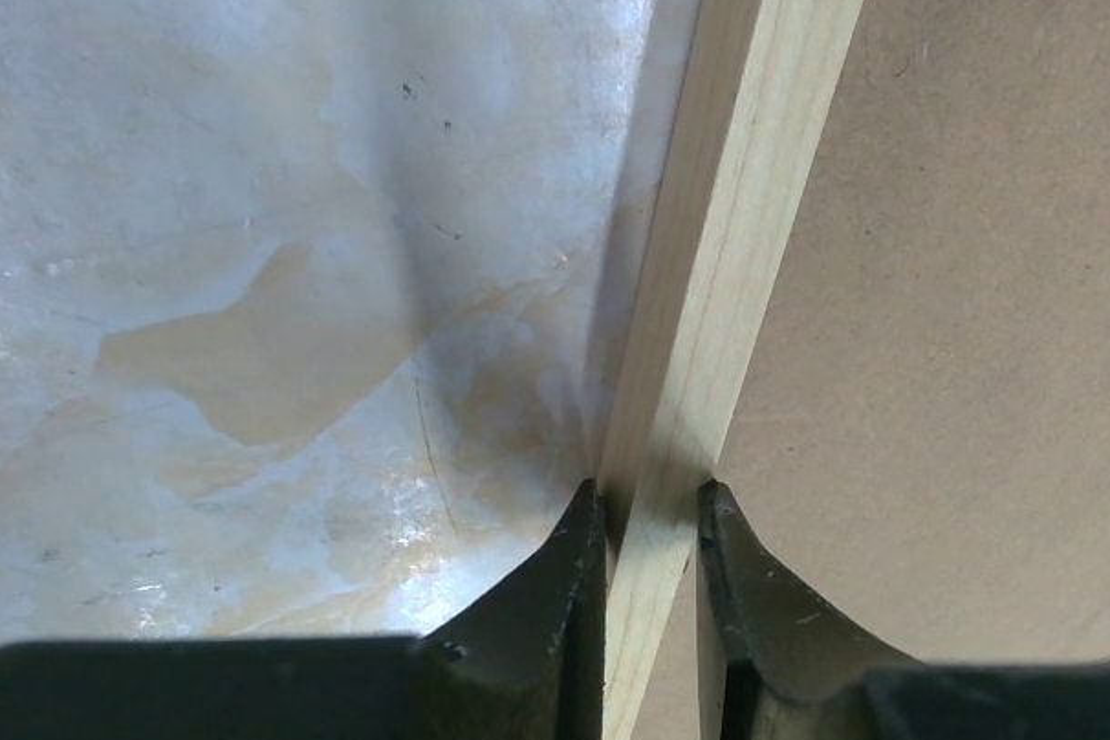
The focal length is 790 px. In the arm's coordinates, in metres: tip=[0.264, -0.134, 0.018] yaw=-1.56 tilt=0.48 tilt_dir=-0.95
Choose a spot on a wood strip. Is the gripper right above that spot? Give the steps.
Wood strip: pixel (781, 6)
Spot straight below the gripper: (656, 503)
Offset right in the image ≈ 0.014 m
Offset up in the image ≈ 0.085 m
Image right, in the arm's axes = (cos(yaw), sin(yaw)) = (cos(-1.56), sin(-1.56)) = (0.011, -1.000)
Image up, in the arm's axes = (-sin(yaw), cos(yaw)) = (1.000, 0.011)
Move = offset right × image right + offset up × image up = 0.014 × (0.011, -1.000) + 0.085 × (1.000, 0.011) = (0.085, -0.013) m
Goal = tip + move = (0.264, -0.134) + (0.085, -0.013) = (0.349, -0.147) m
Distance to move = √(0.085² + (-0.013)²) = 0.086 m
Lined up (within 0.02 m)? 0.086 ≥ 0.02, so no
